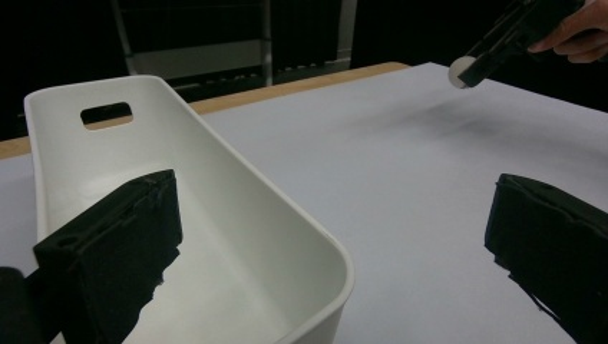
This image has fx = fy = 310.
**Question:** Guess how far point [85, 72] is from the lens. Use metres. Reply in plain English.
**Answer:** The z-distance from the camera to point [85, 72] is 1.650 m.

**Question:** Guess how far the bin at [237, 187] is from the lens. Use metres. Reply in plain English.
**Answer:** The z-distance from the camera to the bin at [237, 187] is 0.189 m.

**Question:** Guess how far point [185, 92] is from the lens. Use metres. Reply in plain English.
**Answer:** The z-distance from the camera to point [185, 92] is 2.087 m.

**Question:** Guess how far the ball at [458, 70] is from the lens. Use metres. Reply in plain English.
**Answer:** The z-distance from the camera to the ball at [458, 70] is 0.387 m.

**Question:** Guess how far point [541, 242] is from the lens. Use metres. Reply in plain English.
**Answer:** The z-distance from the camera to point [541, 242] is 0.073 m.

